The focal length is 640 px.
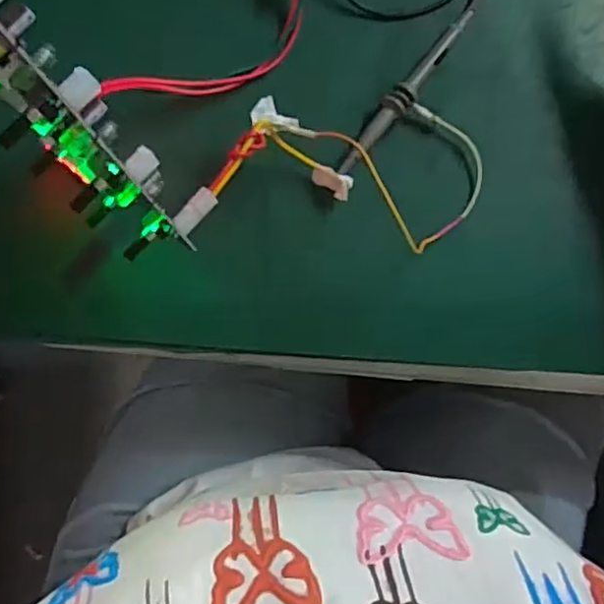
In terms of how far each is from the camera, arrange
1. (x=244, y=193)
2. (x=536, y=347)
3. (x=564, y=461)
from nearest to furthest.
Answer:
(x=244, y=193) → (x=536, y=347) → (x=564, y=461)

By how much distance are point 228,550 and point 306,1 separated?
0.995 feet

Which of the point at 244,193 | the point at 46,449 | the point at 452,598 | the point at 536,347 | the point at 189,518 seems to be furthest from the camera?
the point at 46,449

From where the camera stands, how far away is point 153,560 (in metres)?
0.26

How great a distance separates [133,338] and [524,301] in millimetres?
246

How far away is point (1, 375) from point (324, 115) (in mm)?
871

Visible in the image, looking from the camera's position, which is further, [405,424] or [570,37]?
[405,424]

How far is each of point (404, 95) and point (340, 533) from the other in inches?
9.52

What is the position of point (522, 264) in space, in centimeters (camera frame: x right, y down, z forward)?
(14.2, -2.5, 41.4)

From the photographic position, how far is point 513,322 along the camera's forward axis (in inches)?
16.50

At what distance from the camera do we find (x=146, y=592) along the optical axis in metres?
0.24

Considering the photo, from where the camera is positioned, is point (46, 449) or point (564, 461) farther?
point (46, 449)

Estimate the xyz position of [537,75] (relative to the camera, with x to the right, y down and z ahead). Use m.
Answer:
(0.145, -0.140, 0.391)

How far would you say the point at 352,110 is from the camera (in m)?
0.39

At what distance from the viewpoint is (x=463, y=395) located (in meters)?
0.57

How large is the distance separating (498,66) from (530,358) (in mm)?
187

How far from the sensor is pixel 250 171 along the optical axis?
370 mm

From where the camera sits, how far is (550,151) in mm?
395

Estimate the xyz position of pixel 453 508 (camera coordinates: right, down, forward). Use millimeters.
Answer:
(65, 87, 280)

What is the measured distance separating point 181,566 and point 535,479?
15.93 inches

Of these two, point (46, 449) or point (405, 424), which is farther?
point (46, 449)

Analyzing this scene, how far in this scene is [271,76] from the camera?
0.38 m

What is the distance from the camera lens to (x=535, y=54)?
0.39 m
